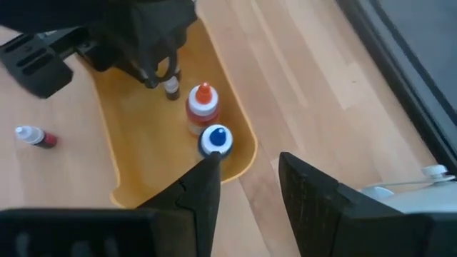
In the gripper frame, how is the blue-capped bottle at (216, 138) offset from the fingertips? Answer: Left 2.2 cm, then down 2.5 cm, then forward 9.6 cm
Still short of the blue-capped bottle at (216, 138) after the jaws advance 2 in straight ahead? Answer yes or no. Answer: Yes
